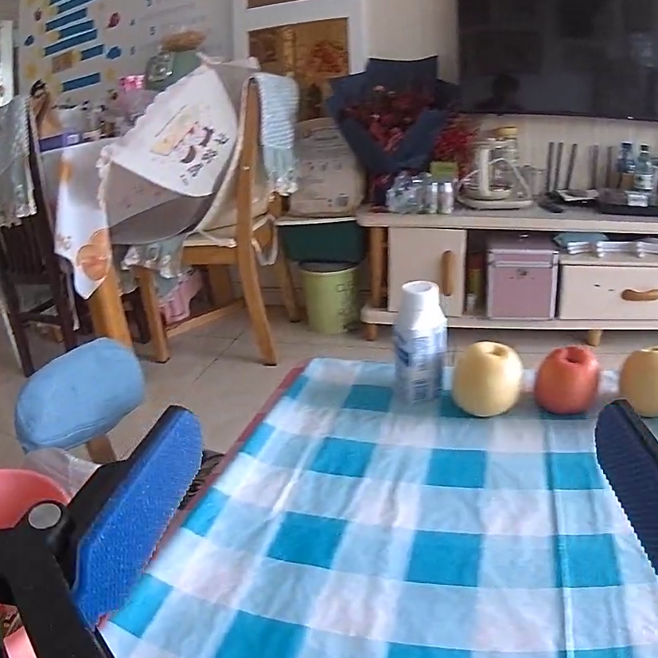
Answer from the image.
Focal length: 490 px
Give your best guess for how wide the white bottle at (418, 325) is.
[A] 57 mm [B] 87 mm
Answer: A
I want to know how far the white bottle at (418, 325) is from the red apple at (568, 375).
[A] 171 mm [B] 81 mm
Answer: A
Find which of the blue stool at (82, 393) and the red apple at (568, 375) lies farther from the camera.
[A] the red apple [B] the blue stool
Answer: B
